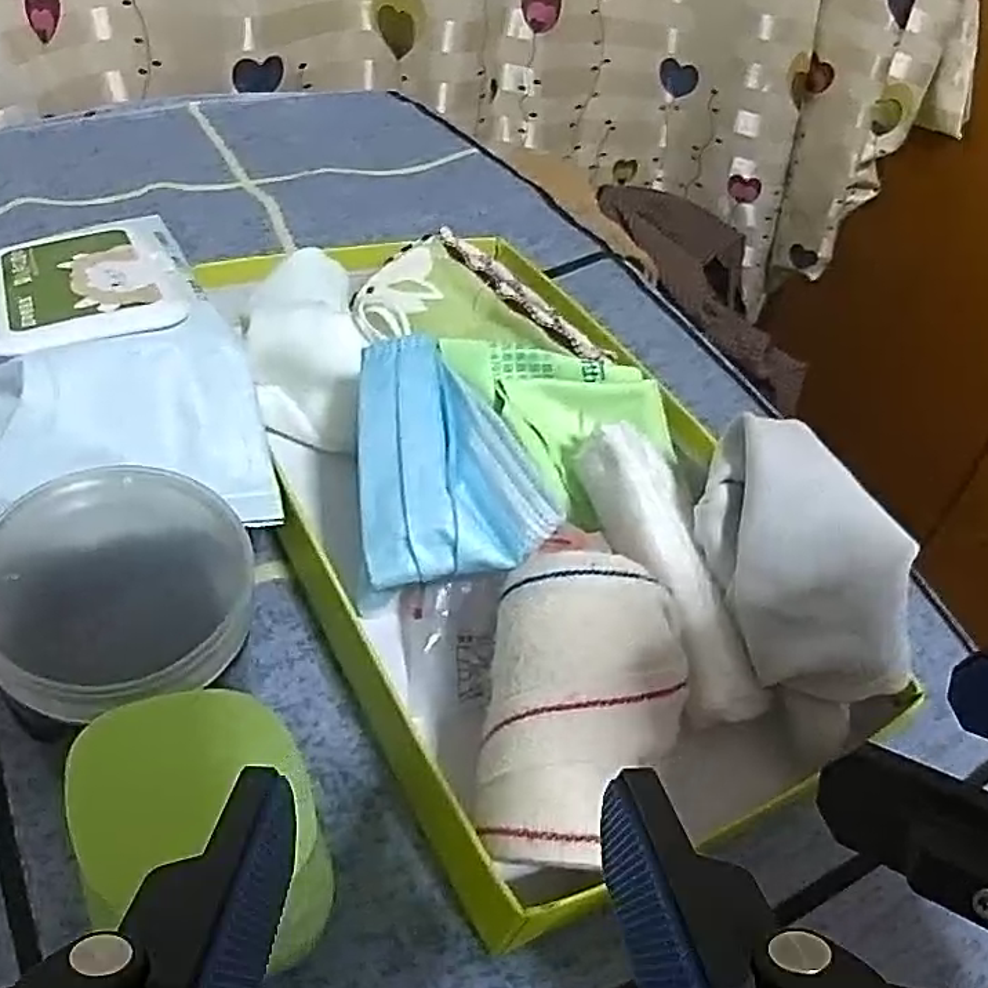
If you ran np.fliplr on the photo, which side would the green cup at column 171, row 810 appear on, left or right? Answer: right
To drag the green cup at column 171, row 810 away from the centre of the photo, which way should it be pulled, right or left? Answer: left
